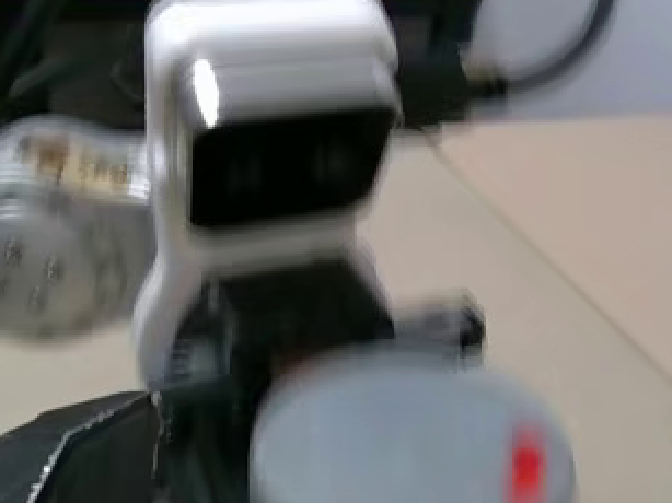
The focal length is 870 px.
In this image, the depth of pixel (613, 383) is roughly 0.444 m.
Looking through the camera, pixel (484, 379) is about 0.147 m away.
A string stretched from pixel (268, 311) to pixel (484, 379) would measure 0.058 m.
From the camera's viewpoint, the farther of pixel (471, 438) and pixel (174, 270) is pixel (174, 270).
